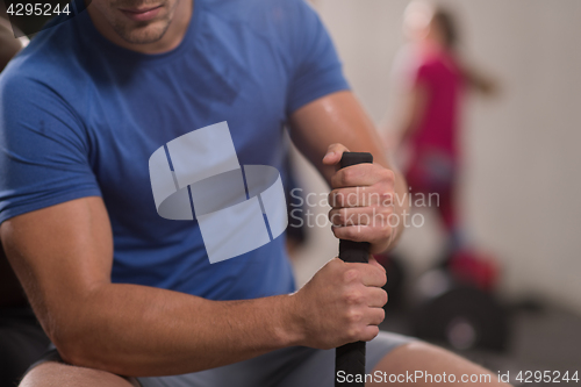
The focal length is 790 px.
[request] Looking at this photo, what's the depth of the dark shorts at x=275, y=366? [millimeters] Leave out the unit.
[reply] 1043
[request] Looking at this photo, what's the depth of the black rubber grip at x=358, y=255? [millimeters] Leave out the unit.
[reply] 903
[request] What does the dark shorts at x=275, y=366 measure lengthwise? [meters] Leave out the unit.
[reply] 0.493
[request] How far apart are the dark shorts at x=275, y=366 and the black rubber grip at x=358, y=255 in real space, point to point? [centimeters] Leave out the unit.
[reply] 23.2
